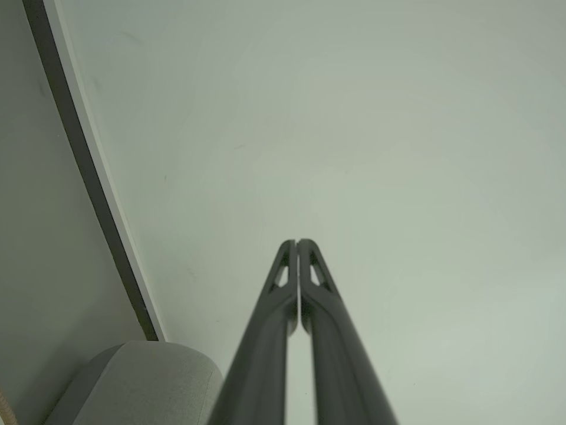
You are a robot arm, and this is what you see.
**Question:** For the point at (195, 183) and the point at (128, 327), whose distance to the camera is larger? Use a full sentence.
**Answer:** In terms of distance to the camera, between the point at (195, 183) and the point at (128, 327) the larger belongs to the point at (128, 327).

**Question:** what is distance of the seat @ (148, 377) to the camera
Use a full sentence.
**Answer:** The seat @ (148, 377) has a depth from the camera of 58.1 cm.

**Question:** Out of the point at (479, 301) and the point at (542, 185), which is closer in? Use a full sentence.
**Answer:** In this photo, of the point at (479, 301) and the point at (542, 185), the one closer to the camera is the point at (542, 185).

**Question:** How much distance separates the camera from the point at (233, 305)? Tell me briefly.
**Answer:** The depth at the point at (233, 305) is 84.2 cm.

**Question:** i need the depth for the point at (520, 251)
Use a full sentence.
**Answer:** The point at (520, 251) appears at a camera distance of 69.5 cm.

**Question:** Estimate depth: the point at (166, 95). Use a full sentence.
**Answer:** The image puts the point at (166, 95) at a depth of 58.2 cm.

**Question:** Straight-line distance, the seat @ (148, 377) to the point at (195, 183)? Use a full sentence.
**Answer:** The segment joining the seat @ (148, 377) and the point at (195, 183) has a length of 42.6 cm.

